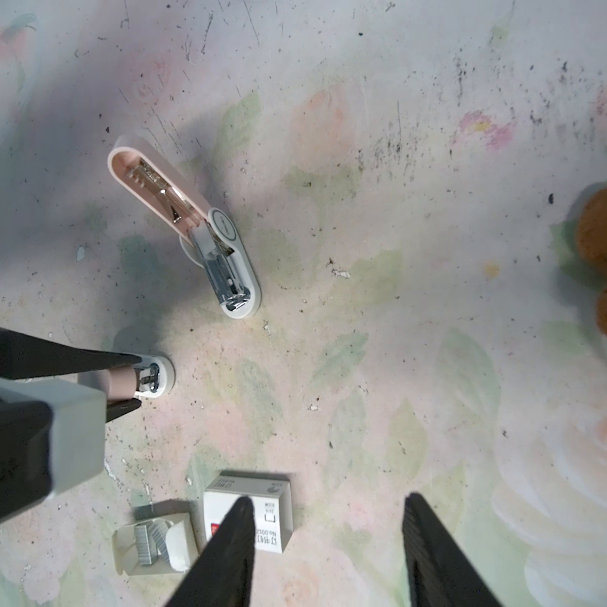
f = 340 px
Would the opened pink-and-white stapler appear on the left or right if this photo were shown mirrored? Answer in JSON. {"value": "right"}
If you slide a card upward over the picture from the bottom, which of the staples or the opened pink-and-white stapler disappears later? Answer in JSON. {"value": "the opened pink-and-white stapler"}
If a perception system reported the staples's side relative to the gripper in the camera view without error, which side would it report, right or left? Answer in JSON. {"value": "left"}
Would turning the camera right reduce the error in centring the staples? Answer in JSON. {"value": "no"}
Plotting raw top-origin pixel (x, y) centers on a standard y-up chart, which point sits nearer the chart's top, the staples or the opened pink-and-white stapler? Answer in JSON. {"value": "the staples"}
